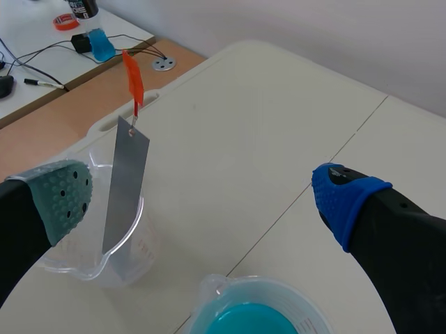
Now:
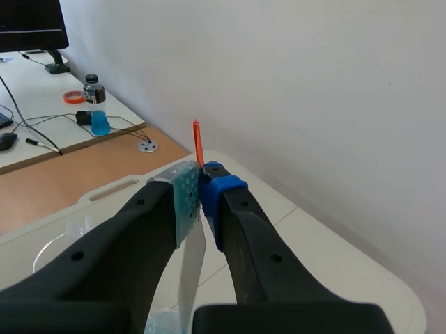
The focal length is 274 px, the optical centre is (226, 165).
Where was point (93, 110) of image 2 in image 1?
[90, 31]
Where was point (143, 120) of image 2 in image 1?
[151, 34]
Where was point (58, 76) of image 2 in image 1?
[42, 2]
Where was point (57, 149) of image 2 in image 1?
[61, 86]
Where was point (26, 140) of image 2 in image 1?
[25, 81]
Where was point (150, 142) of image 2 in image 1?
[165, 59]
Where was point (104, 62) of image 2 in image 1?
out of view
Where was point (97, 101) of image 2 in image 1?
[89, 14]
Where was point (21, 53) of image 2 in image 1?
out of view
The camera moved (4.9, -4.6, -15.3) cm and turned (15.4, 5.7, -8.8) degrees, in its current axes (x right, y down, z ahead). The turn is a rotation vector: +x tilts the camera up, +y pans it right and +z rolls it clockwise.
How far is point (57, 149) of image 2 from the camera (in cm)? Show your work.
Match in image 1: (61, 86)
Lens distortion: small
With the camera's turn undone = (61, 86) rotated by (-15.4, -5.7, 8.8) degrees = (41, 133)
Disparity in x = 41 − 57 = -16 px
Pixels from centre = 41 − 226 = -185 px
Depth = (focal length × move right − pixels from centre × move ahead) ÷ disparity = (274 × 4.9 − (-185) × (-15.3)) ÷ (-16) = (1342.6 − 2830.5) ÷ (-16) = -1487.9 ÷ (-16) = 93.0 cm
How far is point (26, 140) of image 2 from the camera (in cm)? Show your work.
Match in image 1: (25, 81)
Lens distortion: too large to triangulate
Depth by eye ≈ 95.2 cm
